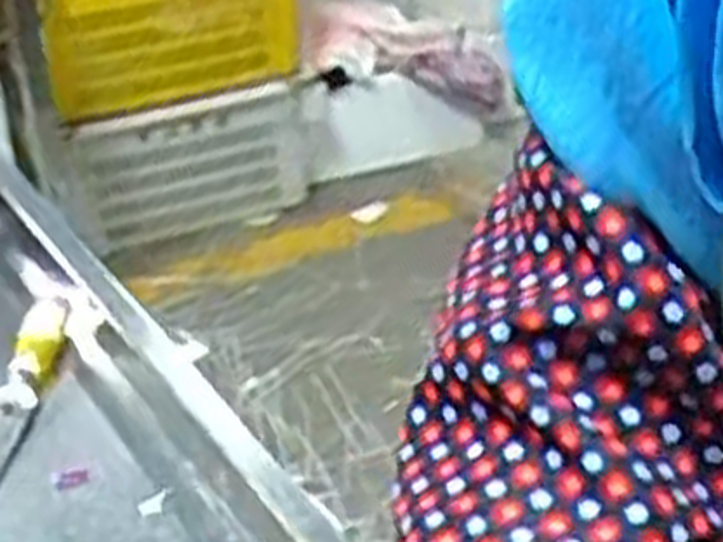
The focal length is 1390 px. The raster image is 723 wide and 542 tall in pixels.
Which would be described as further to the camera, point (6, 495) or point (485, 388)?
point (6, 495)

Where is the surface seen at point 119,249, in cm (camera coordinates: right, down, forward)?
(-48.5, -4.3, 277.6)

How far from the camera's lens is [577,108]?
0.34m

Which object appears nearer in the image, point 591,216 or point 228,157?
point 591,216

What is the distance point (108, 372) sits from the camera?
2.846 ft

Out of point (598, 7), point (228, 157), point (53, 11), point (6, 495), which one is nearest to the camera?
point (598, 7)

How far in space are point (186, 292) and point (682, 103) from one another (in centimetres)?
242.3

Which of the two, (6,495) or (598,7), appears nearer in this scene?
(598,7)

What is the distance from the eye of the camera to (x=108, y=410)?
2.693 feet

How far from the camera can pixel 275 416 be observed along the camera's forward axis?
2.34 m

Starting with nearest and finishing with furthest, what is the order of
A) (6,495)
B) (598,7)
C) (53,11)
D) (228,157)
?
(598,7) → (6,495) → (53,11) → (228,157)

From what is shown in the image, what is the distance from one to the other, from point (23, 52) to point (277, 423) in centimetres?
86.9

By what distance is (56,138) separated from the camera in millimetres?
2645

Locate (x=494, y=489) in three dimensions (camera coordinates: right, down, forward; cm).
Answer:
(3.3, 5.4, 34.0)

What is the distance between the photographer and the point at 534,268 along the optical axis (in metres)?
0.37

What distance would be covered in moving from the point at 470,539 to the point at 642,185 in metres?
0.09

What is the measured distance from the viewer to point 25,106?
101.29 inches

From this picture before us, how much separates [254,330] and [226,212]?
1.458ft

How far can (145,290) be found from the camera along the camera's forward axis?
2.69m

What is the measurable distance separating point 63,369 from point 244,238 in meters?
2.11

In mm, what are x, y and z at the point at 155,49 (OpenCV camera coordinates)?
(-421, -451, 2858)

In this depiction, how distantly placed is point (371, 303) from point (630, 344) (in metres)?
2.31

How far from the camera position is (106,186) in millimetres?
2748
